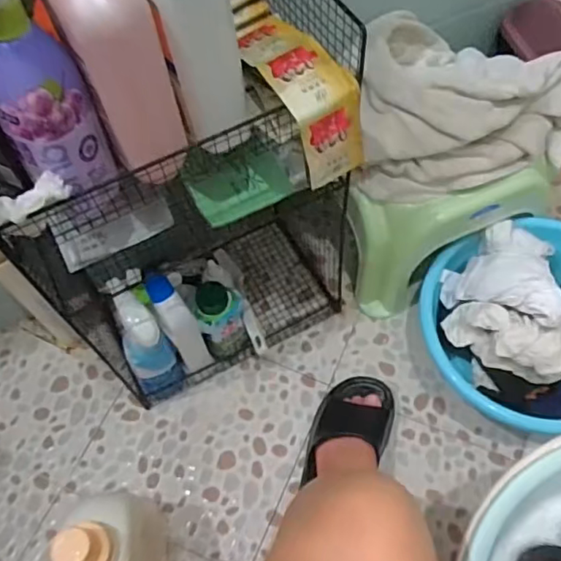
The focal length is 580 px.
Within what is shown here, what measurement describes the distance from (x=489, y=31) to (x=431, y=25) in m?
0.106

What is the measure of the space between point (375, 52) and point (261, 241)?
400 millimetres

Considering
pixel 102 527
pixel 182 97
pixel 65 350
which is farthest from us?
pixel 65 350

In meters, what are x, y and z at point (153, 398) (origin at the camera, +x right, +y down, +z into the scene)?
(-0.199, 0.186, 0.911)

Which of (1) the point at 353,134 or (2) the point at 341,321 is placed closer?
(1) the point at 353,134

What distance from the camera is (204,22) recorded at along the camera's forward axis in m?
0.436

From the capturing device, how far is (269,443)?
0.868 metres

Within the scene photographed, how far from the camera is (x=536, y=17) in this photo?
2.889ft

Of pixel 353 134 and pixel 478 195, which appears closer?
pixel 353 134

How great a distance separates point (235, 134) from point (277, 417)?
503mm

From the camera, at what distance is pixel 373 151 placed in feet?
2.477

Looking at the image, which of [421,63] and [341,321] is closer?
[421,63]

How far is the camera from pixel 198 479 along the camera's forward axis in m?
0.863

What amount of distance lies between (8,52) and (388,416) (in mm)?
688

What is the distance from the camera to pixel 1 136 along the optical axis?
0.472 m

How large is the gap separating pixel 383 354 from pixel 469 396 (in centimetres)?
17.4

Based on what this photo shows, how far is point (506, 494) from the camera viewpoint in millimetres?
488

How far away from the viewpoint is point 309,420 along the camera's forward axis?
88.5 cm

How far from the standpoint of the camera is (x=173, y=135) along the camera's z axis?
1.714 ft

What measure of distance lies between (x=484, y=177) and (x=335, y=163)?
0.324 metres

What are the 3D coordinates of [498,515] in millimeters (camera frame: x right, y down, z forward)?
(184, 198, 480)

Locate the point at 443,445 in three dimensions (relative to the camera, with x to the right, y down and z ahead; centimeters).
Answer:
(24.5, 24.7, 85.7)

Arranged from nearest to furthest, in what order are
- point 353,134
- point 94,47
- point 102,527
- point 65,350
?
point 94,47, point 353,134, point 102,527, point 65,350
